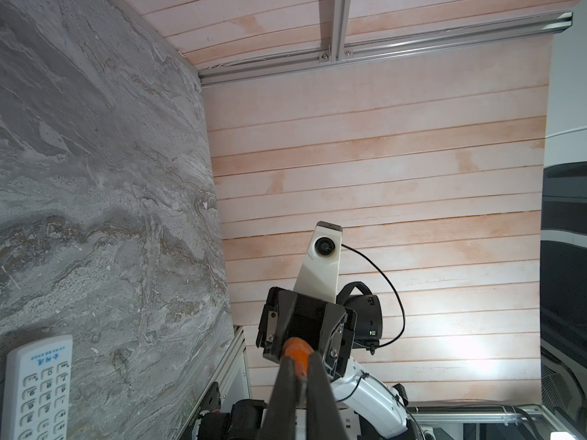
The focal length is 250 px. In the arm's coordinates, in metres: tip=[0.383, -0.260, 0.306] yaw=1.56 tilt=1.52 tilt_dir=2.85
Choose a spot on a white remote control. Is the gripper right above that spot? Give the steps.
White remote control: at (37, 379)
Going straight down, the gripper lands: left of the picture
Error right in the picture: about 0.111 m
Error up in the picture: about 0.046 m
Picture right, in the arm's axes = (cos(yaw), sin(yaw)) = (cos(1.56), sin(1.56)) = (0.011, 1.000)
Picture up, in the arm's axes = (-sin(yaw), cos(yaw)) = (-1.000, 0.011)
Move = error right * picture right + error up * picture up = 0.111 * (0.011, 1.000) + 0.046 * (-1.000, 0.011) = (-0.045, 0.112) m
Goal = tip + move = (0.383, -0.260) + (-0.045, 0.112) = (0.338, -0.148) m
Length of the move = sqrt((-0.045)^2 + 0.112^2) = 0.121 m
Lined up (within 0.02 m)? 0.121 >= 0.02, so no
